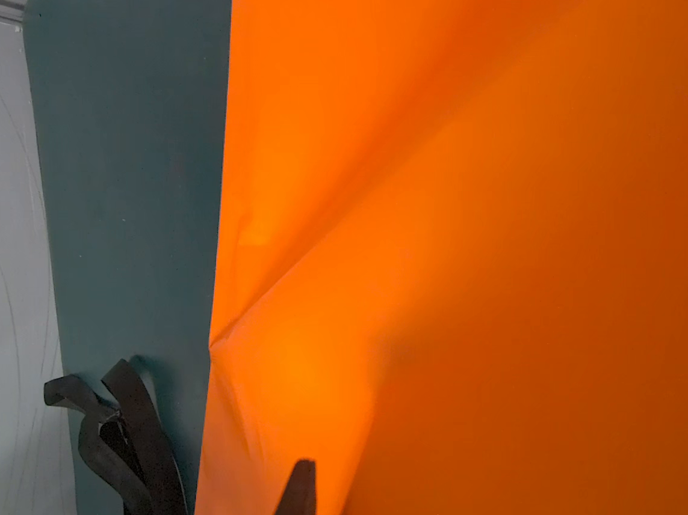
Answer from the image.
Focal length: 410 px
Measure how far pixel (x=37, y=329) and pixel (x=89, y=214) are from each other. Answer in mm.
about 248 mm
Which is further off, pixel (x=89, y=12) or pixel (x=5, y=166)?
pixel (x=5, y=166)
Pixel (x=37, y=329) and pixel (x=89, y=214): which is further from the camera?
pixel (x=37, y=329)
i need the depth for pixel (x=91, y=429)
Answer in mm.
about 407 mm
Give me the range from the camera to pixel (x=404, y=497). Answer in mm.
about 167 mm
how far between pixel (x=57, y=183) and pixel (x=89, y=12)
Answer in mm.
about 223 mm
